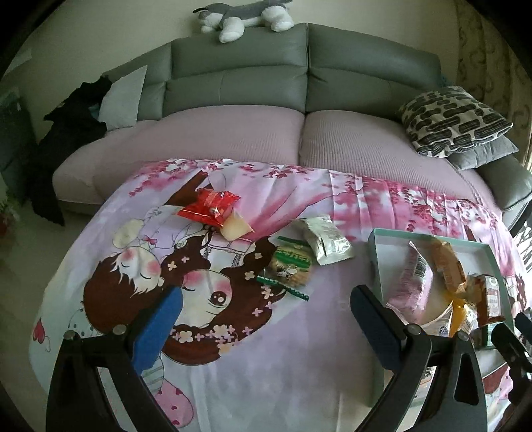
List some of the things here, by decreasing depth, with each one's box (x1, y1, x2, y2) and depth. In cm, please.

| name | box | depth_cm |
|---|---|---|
| gray leather sofa | [54, 24, 532, 227] | 78.9 |
| beige snack piece | [220, 210, 253, 241] | 27.5 |
| red snack packet | [177, 189, 240, 228] | 26.8 |
| silver snack packet | [300, 215, 355, 265] | 24.7 |
| green snack packet | [256, 237, 313, 300] | 23.5 |
| pink snack packet | [388, 242, 433, 324] | 16.9 |

